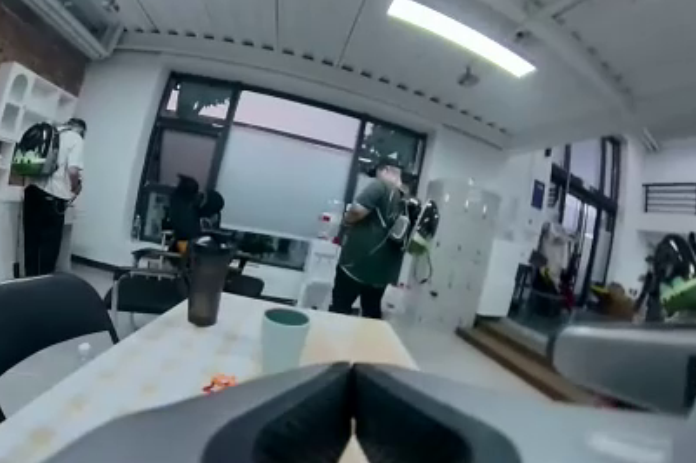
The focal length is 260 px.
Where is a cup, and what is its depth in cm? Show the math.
Location: (286, 338)
Opposite edges: (261, 340), (305, 340)
Apparent span = 305 - 261 = 44 px
True span: about 6.8 cm
Depth = focal length * true span / apparent span = 260 * 6.8 / 44 = 40.2 cm
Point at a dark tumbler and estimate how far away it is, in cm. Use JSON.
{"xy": [206, 282], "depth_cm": 53.1}
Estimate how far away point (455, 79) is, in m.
2.559
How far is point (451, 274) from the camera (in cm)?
294.1
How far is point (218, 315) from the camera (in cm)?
60.9
